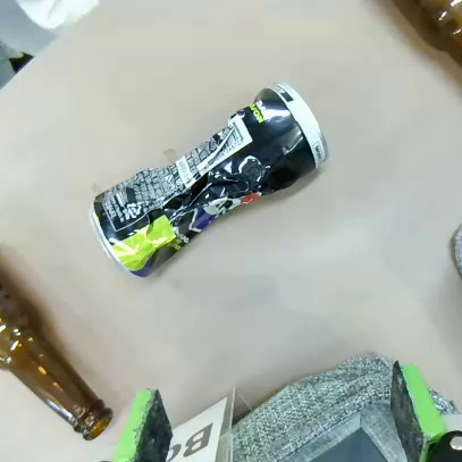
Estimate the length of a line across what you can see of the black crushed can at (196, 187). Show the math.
Physical size: about 13.1 cm
Opposite edges: (103, 248), (312, 114)
Size in pixels = sqrt((312 - 103)^2 + (248 - 114)^2) = 248 px
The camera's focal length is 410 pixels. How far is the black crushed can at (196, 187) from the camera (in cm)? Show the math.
Depth = focal length * physical size / size in pixels = 410 * 13.1 / 248 = 21.7 cm
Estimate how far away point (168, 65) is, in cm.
27.2
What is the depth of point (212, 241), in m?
0.25
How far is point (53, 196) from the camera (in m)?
0.28
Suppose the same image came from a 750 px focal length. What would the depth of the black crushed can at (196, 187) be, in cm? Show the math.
Depth = focal length * physical size / size in pixels = 750 * 13.1 / 248 = 39.6 cm
